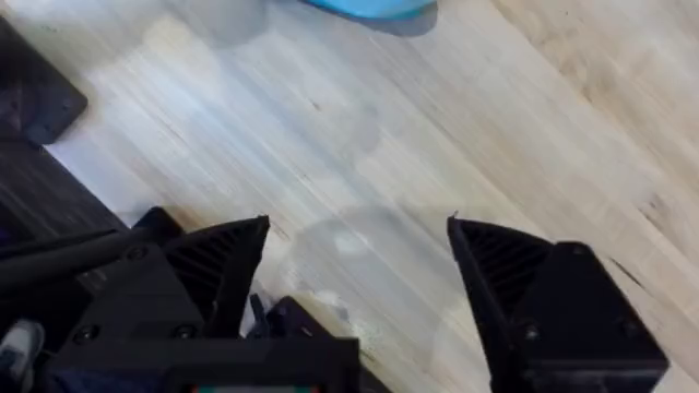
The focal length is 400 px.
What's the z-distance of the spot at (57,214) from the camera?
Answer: It's 1323 millimetres away.
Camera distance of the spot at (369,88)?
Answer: I'd estimate 436 millimetres.
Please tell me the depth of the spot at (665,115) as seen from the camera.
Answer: It's roughly 437 millimetres from the lens.
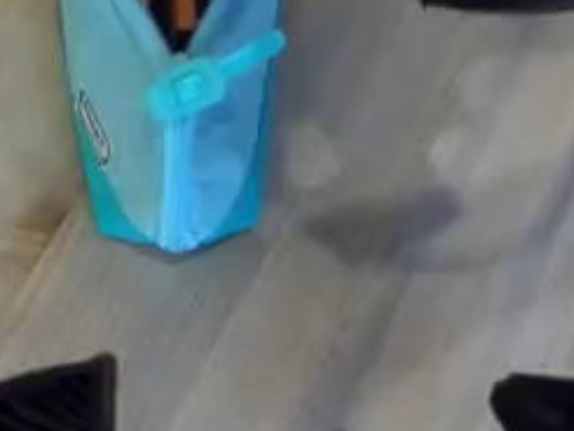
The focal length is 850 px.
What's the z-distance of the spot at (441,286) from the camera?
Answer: It's 422 millimetres away.
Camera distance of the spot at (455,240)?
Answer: I'd estimate 431 millimetres.
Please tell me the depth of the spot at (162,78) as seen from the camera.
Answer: It's roughly 321 millimetres from the lens.
